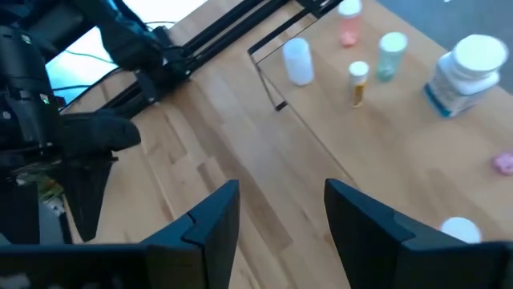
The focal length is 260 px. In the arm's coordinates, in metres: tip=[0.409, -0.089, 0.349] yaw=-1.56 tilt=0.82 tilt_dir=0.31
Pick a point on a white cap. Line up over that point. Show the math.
White cap: pixel (457, 227)
Spot straight below the gripper: (327, 233)
Error right in the picture ~ 0.108 m
Error up in the picture ~ -0.003 m
Picture right, in the arm's axes = (cos(yaw), sin(yaw)) = (cos(-1.56), sin(-1.56)) = (0.011, -1.000)
Picture up, in the arm's axes = (-sin(yaw), cos(yaw)) = (1.000, 0.011)
Move = error right * picture right + error up * picture up = 0.108 * (0.011, -1.000) + (-0.003) * (1.000, 0.011) = (-0.002, -0.108) m
New position = tip + move = (0.409, -0.089) + (-0.002, -0.108) = (0.407, -0.197) m
Distance to move = sqrt((-0.002)**2 + (-0.108)**2) = 0.108 m
Lined up before the move (within 0.02 m)? 0.108 >= 0.02, so no
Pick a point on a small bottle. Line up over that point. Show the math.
Small bottle: pixel (467, 75)
Spot straight below the gripper: (327, 233)
Error right in the picture ~ 0.144 m
Error up in the picture ~ 0.127 m
Picture right, in the arm's axes = (cos(yaw), sin(yaw)) = (cos(-1.56), sin(-1.56)) = (0.011, -1.000)
Picture up, in the arm's axes = (-sin(yaw), cos(yaw)) = (1.000, 0.011)
Move = error right * picture right + error up * picture up = 0.144 * (0.011, -1.000) + 0.127 * (1.000, 0.011) = (0.129, -0.143) m
New position = tip + move = (0.409, -0.089) + (0.129, -0.143) = (0.538, -0.232) m
Distance to move = sqrt(0.129**2 + (-0.143)**2) = 0.193 m
Lined up before the move (within 0.02 m)? 0.193 >= 0.02, so no
